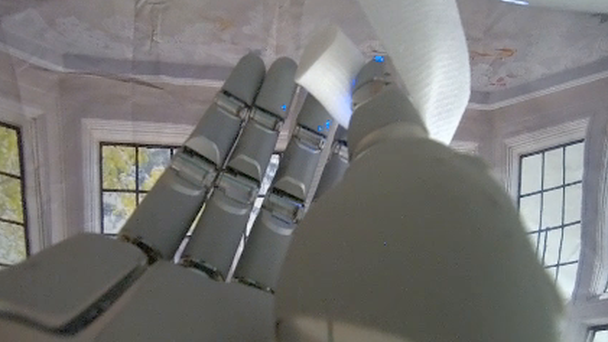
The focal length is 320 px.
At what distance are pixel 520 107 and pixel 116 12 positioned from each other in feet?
2.323

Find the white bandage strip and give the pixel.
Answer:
[400, 28]

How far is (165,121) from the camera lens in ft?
1.620

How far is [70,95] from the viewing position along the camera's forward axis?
0.464 meters

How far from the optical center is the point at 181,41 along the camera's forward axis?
19.78 inches

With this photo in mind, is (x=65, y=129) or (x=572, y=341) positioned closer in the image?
(x=65, y=129)

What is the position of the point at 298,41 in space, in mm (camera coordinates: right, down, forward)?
(-13, -189, 544)

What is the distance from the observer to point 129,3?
0.487 meters

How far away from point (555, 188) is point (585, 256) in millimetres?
147

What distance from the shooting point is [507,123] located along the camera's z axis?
648 millimetres

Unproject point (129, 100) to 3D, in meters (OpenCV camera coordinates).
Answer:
(-0.271, -0.100, 0.483)

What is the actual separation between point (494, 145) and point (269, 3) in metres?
0.460

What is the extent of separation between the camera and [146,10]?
1.616 ft

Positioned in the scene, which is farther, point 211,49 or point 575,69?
point 575,69

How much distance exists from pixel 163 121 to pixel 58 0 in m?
0.213

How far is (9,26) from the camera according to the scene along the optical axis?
1.456ft

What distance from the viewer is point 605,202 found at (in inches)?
27.53
